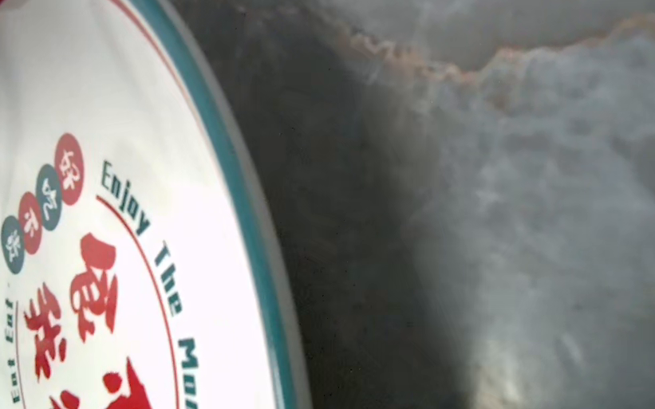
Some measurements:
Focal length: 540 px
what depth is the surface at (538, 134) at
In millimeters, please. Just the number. 73
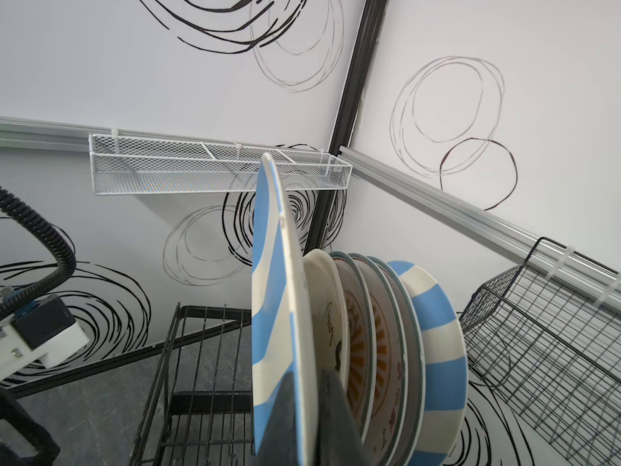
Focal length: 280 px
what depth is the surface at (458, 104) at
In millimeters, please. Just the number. 467
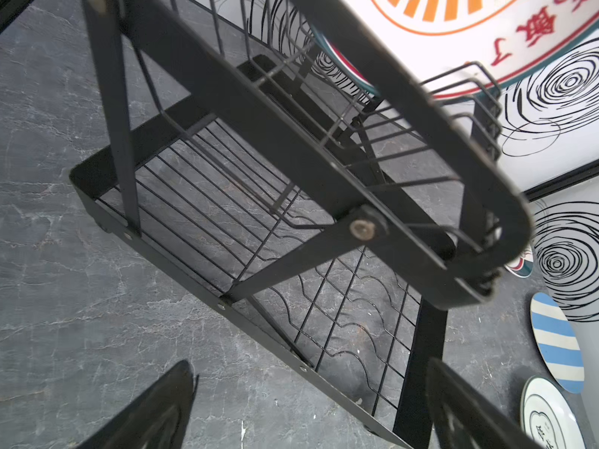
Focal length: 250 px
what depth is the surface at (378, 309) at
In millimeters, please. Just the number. 370
